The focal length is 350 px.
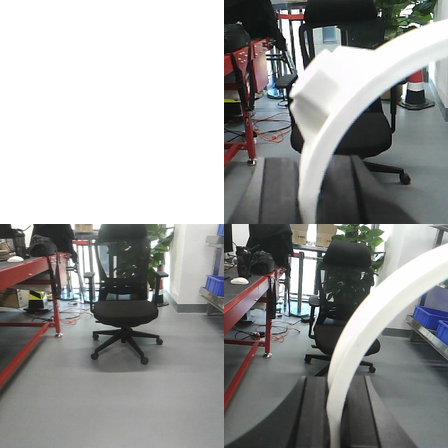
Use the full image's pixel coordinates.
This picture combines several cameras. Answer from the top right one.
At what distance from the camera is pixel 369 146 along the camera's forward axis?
1610 millimetres

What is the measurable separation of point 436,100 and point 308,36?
144.6 centimetres

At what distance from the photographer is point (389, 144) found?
1664 millimetres

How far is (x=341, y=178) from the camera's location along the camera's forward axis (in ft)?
0.309

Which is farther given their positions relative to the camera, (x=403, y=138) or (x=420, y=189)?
(x=403, y=138)

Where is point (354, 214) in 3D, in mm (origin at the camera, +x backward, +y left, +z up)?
(-84, -4, -23)

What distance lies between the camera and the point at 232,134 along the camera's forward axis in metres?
2.686

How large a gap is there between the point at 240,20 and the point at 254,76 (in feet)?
1.374

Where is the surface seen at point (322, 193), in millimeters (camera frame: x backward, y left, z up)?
(-88, 3, -20)

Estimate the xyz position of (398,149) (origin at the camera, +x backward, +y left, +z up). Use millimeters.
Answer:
(-2353, -397, -242)

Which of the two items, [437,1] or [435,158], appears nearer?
[435,158]

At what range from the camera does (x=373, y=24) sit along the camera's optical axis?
6.238ft

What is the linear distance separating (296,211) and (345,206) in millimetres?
12

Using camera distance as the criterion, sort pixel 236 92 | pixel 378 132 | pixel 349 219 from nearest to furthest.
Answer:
1. pixel 349 219
2. pixel 378 132
3. pixel 236 92

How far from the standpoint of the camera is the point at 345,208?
3.35 inches

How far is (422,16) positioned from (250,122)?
5.414 feet

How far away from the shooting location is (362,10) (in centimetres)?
188.7

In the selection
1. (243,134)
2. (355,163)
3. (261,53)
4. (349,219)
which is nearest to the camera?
(349,219)

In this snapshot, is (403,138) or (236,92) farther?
(403,138)

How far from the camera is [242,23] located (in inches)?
91.75

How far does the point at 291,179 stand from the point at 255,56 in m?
2.266

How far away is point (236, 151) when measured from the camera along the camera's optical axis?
2234 millimetres

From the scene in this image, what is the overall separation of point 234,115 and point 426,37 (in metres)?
2.970
